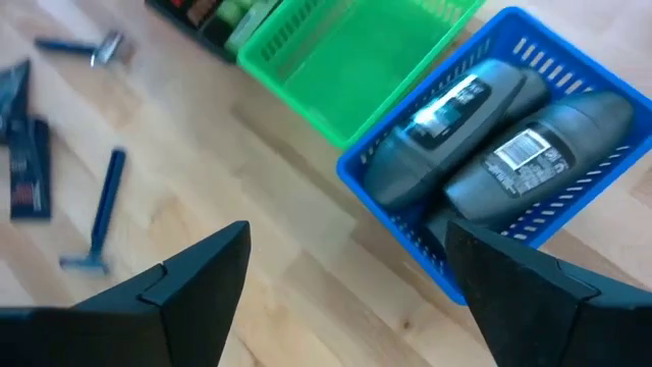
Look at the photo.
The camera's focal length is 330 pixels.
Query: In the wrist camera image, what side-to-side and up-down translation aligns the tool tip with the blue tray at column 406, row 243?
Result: 0.036 meters right; 0.044 meters down
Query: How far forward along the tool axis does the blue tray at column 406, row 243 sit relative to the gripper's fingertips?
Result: Roughly 0.073 meters
